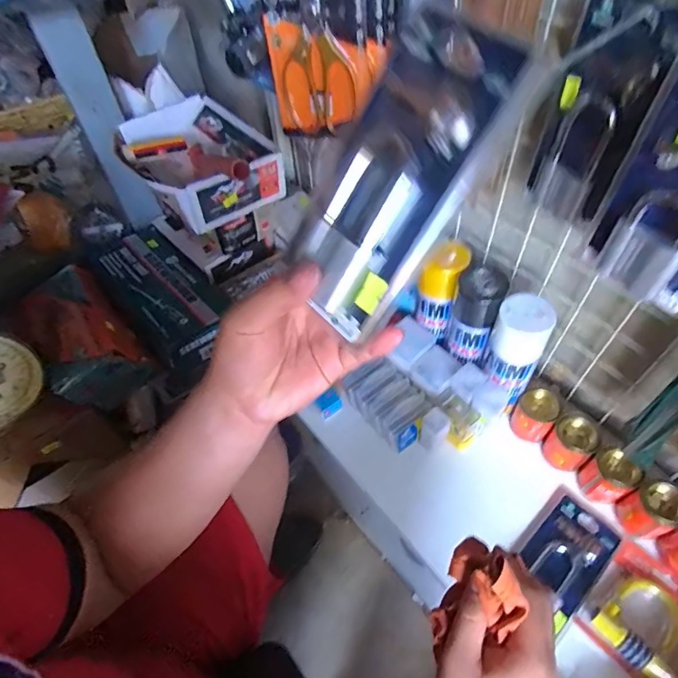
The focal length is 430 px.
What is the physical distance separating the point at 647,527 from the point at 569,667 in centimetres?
18.8

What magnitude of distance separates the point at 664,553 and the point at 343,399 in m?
0.458

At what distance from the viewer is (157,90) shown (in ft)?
2.519

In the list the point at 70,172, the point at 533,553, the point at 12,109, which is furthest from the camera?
the point at 12,109

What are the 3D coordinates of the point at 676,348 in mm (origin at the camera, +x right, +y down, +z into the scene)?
(358, 11, 443)

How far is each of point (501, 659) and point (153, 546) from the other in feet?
0.991

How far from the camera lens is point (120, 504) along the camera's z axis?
37.2 cm

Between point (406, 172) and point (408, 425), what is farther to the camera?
point (408, 425)

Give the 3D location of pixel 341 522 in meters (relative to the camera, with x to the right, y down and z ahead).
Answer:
(0.007, 0.402, 0.919)

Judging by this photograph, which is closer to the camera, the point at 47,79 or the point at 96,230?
the point at 96,230

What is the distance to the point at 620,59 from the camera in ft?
1.063

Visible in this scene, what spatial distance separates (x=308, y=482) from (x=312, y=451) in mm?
85

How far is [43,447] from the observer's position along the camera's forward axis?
24.23 inches

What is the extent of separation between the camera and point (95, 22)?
2.714 ft

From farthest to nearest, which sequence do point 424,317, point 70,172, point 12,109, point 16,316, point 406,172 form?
point 12,109 → point 70,172 → point 16,316 → point 424,317 → point 406,172

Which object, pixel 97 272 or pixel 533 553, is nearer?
pixel 533 553

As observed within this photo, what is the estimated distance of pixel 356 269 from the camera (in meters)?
0.251

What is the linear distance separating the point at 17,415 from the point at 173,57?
0.802m

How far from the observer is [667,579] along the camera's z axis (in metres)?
0.478

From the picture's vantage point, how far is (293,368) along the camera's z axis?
0.297 metres

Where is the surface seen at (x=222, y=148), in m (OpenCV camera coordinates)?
(-0.183, -0.298, 0.724)

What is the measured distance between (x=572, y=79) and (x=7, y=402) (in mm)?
742

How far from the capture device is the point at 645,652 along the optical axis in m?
0.425
